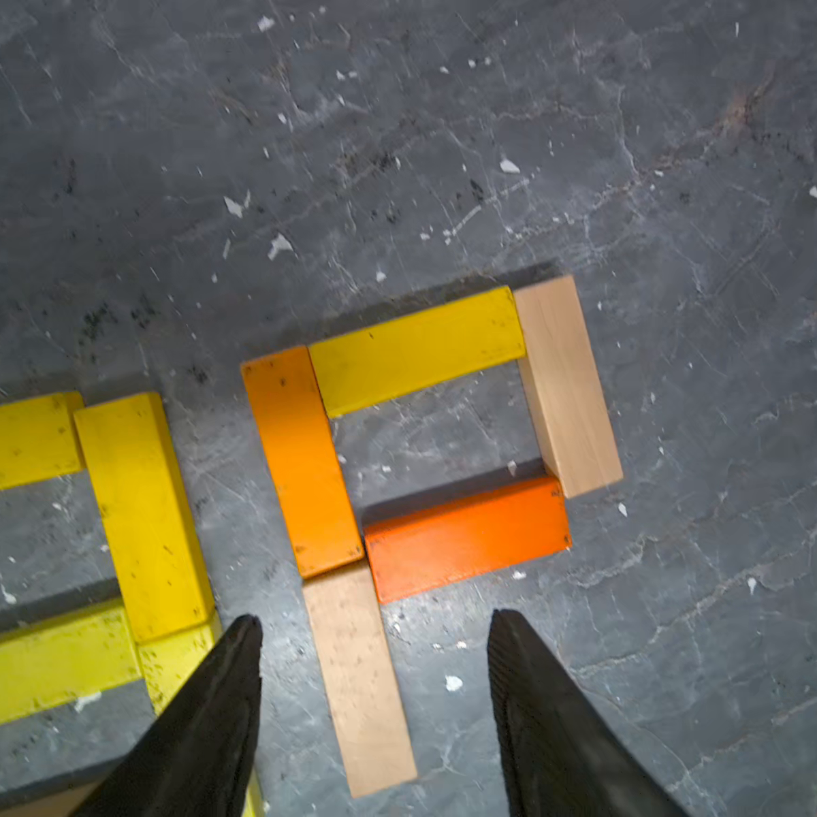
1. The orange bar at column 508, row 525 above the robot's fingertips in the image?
Yes.
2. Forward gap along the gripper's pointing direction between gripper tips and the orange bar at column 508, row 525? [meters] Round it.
Roughly 0.09 m ahead of the tips.
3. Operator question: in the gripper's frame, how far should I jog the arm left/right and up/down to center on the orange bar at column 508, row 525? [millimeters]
You'd move 57 mm to the right and 51 mm down.
